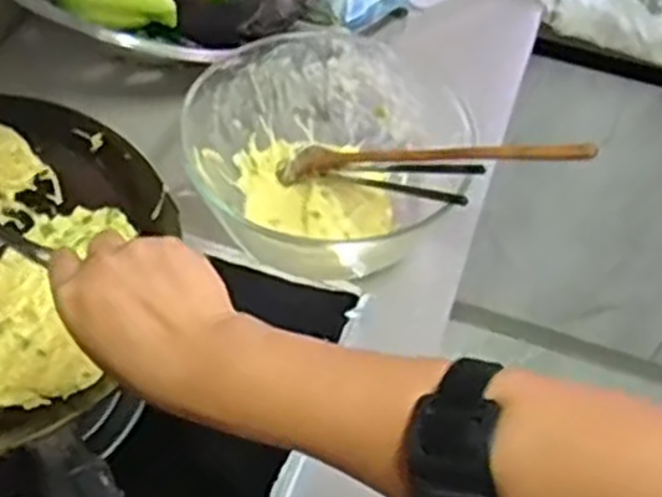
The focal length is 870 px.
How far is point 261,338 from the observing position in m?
0.421

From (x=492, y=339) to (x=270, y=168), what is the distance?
86.2 cm

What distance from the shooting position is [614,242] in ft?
4.644

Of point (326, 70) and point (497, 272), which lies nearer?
point (326, 70)

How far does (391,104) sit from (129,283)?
48.7 centimetres

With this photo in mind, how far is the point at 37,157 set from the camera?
73.1cm

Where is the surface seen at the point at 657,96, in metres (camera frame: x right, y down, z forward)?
(0.434, -0.202, 1.171)

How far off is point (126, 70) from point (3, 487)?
1.598ft

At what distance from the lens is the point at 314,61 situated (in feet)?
2.856

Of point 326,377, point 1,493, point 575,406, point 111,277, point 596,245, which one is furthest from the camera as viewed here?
point 596,245

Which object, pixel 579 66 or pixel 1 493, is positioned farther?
pixel 579 66

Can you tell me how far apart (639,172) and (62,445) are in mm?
1004

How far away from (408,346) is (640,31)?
542mm

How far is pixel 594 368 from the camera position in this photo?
1.685 meters

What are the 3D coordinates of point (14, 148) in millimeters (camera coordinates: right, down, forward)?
(-265, -84, 727)

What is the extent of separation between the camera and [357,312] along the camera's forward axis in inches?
31.38

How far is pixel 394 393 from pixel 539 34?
2.697 feet

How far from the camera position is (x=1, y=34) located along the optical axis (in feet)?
3.003

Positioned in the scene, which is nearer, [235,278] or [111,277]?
[111,277]

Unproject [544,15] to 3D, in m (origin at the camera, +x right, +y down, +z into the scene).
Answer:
(0.267, -0.291, 1.098)

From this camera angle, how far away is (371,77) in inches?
34.29

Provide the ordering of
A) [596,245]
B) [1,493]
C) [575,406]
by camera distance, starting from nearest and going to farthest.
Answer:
[575,406], [1,493], [596,245]

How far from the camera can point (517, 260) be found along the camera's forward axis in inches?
59.06
